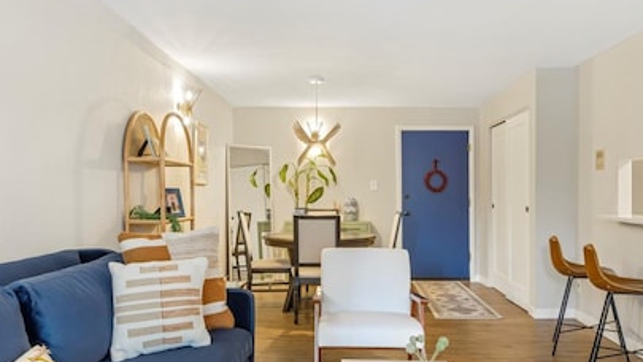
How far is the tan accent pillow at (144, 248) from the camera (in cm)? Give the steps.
Edges: (120, 248), (167, 245)
Real size ≈ 21.6 cm
Size in pixels = √((167 - 120)² + (248 - 245)²) = 47 px
Focal length ≈ 580 px
Depth = focal length · real size / size in pixels = 580 · 21.6 / 47 = 266.6 cm
